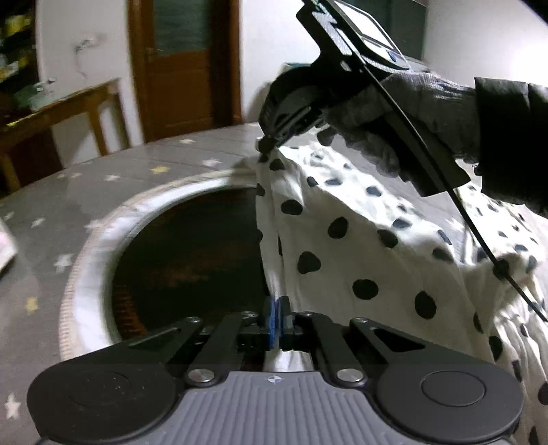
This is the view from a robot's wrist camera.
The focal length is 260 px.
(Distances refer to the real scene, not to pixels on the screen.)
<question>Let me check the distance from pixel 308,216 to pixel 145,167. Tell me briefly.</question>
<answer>approx 260 millimetres</answer>
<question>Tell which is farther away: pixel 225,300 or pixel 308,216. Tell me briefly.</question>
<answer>That's pixel 308,216.</answer>
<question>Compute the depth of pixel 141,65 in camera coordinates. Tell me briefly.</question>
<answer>Maybe 1365 millimetres.</answer>
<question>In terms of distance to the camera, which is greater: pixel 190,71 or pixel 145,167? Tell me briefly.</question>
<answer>pixel 190,71</answer>
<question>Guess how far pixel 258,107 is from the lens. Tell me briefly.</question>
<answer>Depth: 1936 millimetres.</answer>
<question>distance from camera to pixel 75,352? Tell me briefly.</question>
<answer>It's roughly 130 millimetres from the lens.</answer>
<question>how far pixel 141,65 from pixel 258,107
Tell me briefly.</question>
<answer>About 1044 millimetres, straight-line.</answer>
